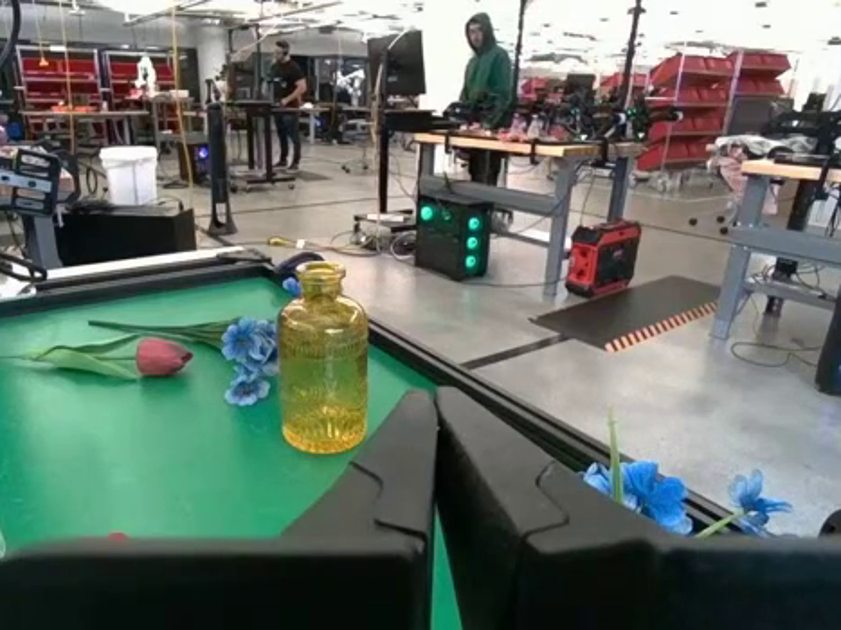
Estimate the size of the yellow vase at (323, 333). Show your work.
True size ≈ 13.4 cm
Edge pixels: (323, 263), (323, 452)
Apparent size = 452 − 263 = 189 px
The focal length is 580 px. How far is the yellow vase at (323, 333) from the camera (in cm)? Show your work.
Distance from the camera = focal length × true size / apparent size = 580 × 13.4 / 189 = 41.1 cm
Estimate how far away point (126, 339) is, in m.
0.590
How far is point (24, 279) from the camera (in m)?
0.714
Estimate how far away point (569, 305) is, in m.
3.470
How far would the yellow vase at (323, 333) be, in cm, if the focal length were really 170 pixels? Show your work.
Distance from the camera = focal length × true size / apparent size = 170 × 13.4 / 189 = 12.1 cm
